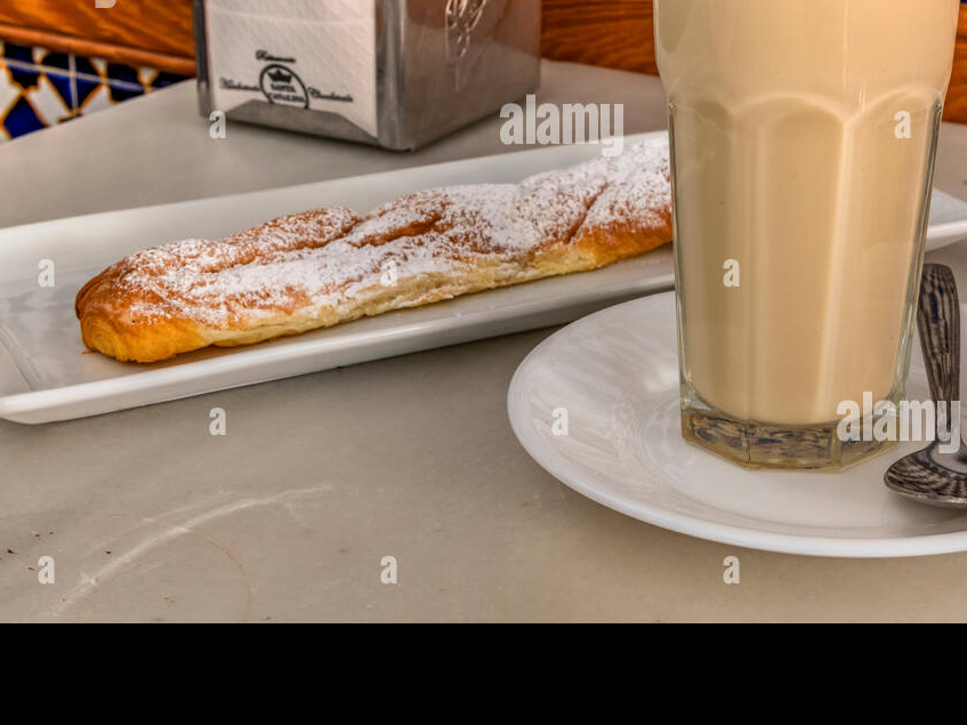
> Which of the white ceramic saucer and the farton pastry is at the greater distance from the camera?
farton pastry
